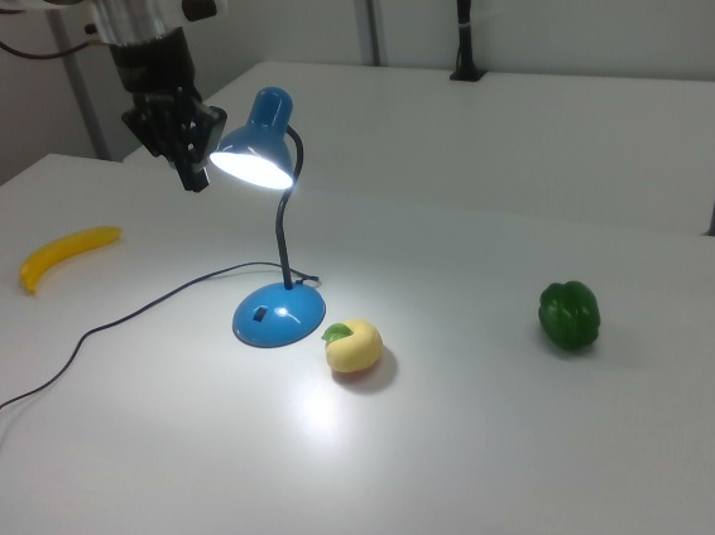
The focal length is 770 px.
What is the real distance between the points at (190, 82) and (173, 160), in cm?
9.9
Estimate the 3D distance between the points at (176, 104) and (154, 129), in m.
0.05
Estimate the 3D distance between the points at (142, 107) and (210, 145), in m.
0.08
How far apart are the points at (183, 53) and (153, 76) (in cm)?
4.0
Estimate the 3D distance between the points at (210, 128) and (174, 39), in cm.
9.3
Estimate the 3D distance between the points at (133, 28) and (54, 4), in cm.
9.0
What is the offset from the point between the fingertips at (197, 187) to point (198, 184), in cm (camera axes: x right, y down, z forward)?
0.5, -0.2, -1.5
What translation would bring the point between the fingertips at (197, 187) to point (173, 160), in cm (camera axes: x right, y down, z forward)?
-2.1, -2.8, -2.4
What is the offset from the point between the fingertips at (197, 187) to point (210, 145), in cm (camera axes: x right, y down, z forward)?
2.3, -4.3, -3.9
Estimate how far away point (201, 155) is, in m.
0.82
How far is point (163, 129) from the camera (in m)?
0.82
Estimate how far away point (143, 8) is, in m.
0.73
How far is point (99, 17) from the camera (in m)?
0.73
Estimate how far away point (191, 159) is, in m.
0.83
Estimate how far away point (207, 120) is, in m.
0.79
